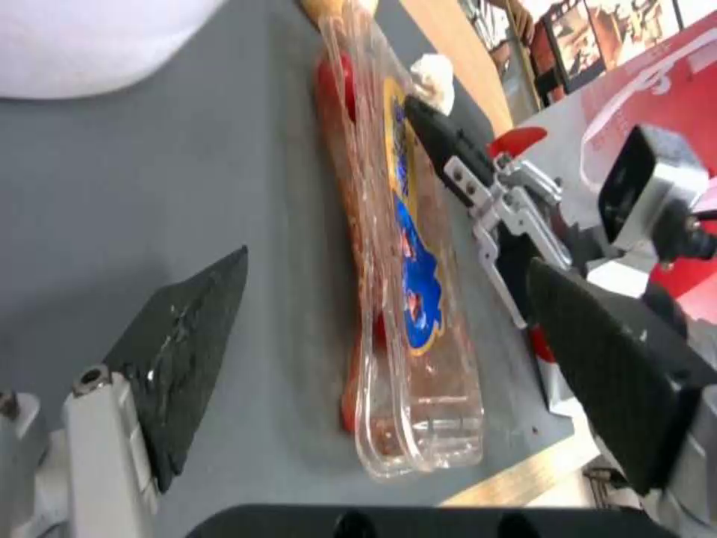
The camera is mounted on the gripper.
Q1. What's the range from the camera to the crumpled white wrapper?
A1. 334 millimeters

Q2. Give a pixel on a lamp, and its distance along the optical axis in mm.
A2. lamp not visible

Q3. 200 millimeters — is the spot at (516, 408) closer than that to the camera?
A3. no

